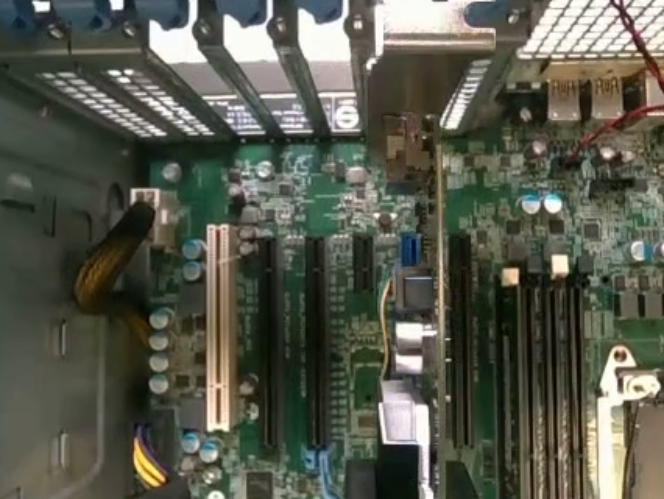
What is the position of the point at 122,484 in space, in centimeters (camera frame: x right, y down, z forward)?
(-8.8, 9.9, 26.0)

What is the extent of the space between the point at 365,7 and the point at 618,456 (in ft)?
0.688

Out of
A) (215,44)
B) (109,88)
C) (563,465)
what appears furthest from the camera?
(563,465)

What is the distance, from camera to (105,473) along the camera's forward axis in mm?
247

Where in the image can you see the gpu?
(437,317)

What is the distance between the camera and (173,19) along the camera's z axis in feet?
0.521

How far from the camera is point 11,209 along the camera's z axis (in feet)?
0.624

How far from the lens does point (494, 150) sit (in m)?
0.266

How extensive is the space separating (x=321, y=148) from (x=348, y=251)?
0.047m

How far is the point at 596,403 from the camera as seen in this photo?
25.6 cm

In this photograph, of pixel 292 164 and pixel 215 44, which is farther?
pixel 292 164

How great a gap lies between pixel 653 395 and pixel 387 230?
0.133m

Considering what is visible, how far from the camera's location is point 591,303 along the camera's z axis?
0.851ft

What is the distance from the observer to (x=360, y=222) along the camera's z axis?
0.885 ft

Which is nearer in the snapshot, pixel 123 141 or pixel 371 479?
pixel 371 479

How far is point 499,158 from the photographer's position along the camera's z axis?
0.266 metres

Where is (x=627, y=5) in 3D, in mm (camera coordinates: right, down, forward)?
(91, -75, 183)

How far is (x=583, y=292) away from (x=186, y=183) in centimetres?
17.9
